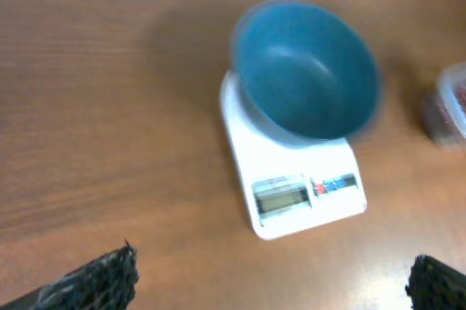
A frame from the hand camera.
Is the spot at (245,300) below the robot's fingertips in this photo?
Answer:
yes
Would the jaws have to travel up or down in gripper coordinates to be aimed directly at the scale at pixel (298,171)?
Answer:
down
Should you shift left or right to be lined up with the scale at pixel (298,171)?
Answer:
right
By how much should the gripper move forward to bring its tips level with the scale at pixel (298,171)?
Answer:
0.244 meters
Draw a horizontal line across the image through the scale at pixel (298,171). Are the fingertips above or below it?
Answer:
below
